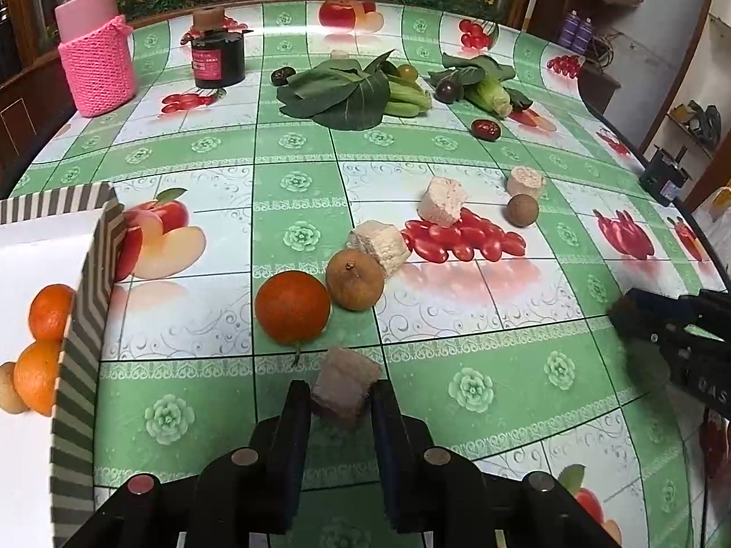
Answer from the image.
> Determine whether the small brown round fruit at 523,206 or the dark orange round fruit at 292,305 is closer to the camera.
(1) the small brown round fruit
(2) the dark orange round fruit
2
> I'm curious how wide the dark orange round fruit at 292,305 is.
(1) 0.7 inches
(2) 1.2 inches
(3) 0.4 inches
2
